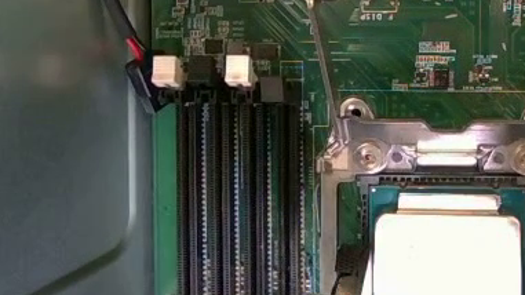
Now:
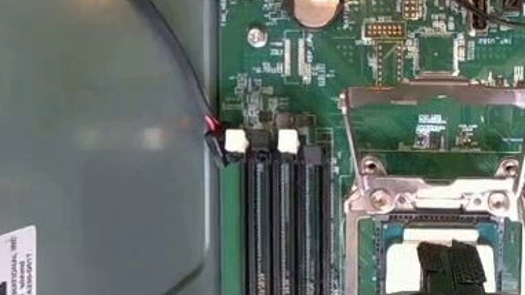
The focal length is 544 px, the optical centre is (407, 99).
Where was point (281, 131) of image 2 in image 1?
[230, 57]
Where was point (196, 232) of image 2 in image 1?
[113, 199]
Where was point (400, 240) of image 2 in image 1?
[393, 209]
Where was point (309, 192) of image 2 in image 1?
[271, 148]
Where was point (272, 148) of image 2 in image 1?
[216, 81]
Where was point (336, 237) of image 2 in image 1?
[308, 209]
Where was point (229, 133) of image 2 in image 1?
[157, 60]
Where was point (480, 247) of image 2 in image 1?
[502, 219]
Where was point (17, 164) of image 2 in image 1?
out of view
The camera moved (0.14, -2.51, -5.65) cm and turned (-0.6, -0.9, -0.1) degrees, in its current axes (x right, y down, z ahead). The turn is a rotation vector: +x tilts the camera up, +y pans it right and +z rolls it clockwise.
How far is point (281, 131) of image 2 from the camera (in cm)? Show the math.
In image 1: (230, 57)
Lens distortion: small
With the camera's turn undone = (230, 57) rotated by (0.6, 0.9, 0.1) degrees = (239, 51)
Shift in y = 51 - 131 = -80 px
Pixels from centre = 51 - 99 = -48 px
Depth = (focal length · move down - pixels from centre · move ahead) / shift = (544 · (-2.51) - (-48) · (-5.65)) / (-80) = (-1365.44 - 271.2) / (-80) = -1636.64 / (-80) = 20.5 cm
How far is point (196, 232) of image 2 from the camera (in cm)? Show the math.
In image 1: (113, 199)
Lens distortion: small
With the camera's turn undone = (113, 199) rotated by (0.6, 0.9, 0.1) degrees = (124, 192)
Shift in x = 124 - 196 = -72 px
Pixels from centre = 124 - 407 = -283 px
Depth = (focal length · move right - pixels from centre · move ahead) / shift = (544 · 0.14 - (-283) · (-5.65)) / (-72) = (76.16 - 1598.95) / (-72) = -1522.79 / (-72) = 21.1 cm
